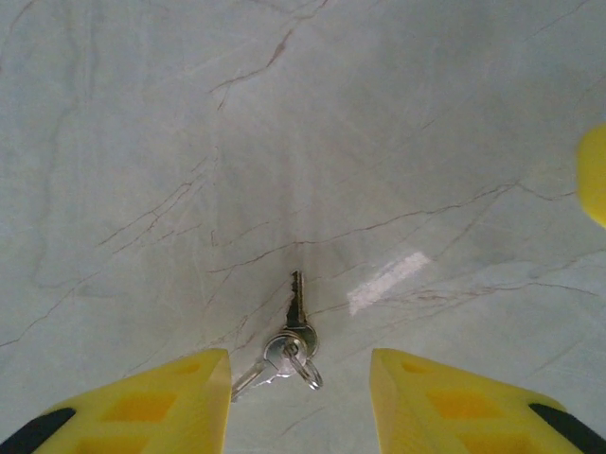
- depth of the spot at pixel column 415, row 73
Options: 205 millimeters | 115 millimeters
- 115 millimeters
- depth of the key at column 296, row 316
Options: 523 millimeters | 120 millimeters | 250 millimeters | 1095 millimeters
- 120 millimeters
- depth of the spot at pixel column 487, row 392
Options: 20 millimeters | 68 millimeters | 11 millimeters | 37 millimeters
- 68 millimeters
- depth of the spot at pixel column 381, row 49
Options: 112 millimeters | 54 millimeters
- 112 millimeters
